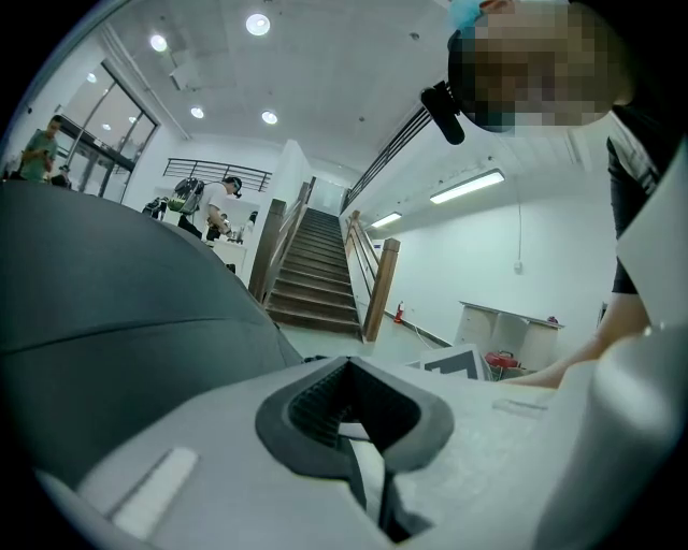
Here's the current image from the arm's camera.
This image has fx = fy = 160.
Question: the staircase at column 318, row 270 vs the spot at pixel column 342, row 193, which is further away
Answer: The spot at pixel column 342, row 193

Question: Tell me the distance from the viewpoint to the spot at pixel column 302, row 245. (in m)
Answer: 3.15 m

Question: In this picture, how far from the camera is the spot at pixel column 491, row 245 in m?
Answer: 1.77 m

